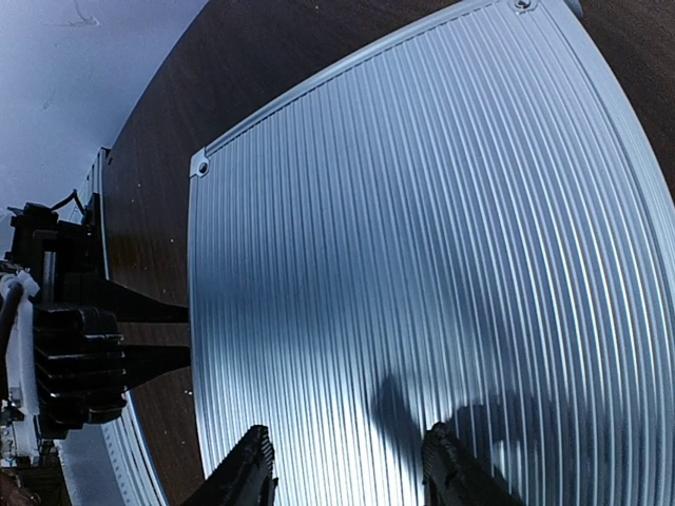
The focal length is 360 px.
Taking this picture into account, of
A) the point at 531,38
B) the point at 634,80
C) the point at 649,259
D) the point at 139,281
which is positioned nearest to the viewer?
the point at 649,259

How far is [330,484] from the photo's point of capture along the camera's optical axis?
109mm

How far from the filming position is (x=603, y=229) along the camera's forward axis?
0.262 feet

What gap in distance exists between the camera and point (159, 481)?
28.3 cm

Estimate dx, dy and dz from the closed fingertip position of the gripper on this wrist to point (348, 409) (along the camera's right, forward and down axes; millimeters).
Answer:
(0, 19, -2)

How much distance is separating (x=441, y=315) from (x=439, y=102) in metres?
0.072

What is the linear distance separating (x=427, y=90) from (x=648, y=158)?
0.079 meters

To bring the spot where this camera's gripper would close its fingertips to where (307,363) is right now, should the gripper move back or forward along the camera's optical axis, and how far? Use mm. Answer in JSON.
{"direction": "forward", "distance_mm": 32}

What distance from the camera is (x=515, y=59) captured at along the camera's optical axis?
0.101 m

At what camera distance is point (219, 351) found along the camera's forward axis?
153 millimetres

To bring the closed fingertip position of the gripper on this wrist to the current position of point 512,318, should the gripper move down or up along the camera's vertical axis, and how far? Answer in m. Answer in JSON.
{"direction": "up", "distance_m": 0.036}

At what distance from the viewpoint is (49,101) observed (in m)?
0.427

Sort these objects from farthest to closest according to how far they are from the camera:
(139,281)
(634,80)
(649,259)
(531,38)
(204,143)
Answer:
1. (139,281)
2. (204,143)
3. (634,80)
4. (531,38)
5. (649,259)

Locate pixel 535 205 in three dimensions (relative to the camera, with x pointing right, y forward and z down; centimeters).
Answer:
(5.5, 9.1, -1.3)

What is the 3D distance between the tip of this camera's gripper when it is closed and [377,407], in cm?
1.7

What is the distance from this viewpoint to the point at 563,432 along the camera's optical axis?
2.88 inches

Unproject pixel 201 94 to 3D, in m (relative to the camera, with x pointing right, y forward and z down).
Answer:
(-0.152, 0.341, -0.169)

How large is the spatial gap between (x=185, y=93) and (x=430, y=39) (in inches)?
13.82

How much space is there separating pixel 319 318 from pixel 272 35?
0.283 m

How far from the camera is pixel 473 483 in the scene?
6.0 cm

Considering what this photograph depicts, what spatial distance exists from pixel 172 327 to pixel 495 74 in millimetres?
305

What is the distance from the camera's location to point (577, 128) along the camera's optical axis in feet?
0.287

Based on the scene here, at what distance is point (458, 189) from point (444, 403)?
64mm

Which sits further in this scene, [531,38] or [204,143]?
[204,143]

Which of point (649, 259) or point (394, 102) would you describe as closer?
point (649, 259)

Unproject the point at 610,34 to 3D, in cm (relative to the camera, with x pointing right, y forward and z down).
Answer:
(14.1, 12.7, -11.4)

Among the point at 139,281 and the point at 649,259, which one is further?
the point at 139,281
